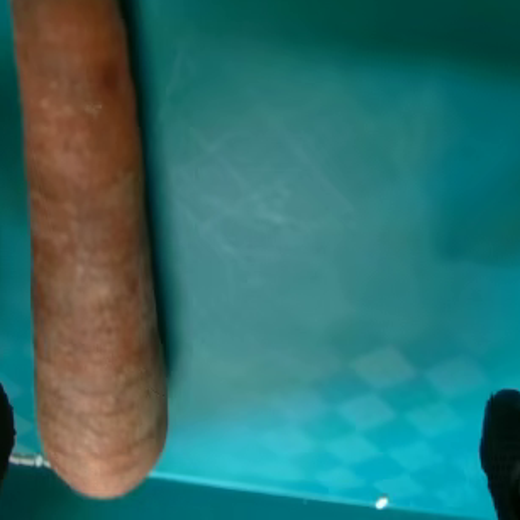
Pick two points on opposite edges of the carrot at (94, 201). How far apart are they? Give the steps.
Actual span ≈ 1.8 cm
Edges: (31, 206), (142, 199)
Apparent span = sqrt((142 - 31)^2 + (206 - 199)^2) = 111 px
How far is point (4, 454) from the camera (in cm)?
9.4
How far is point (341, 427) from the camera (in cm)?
14.5
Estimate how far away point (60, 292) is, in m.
0.096
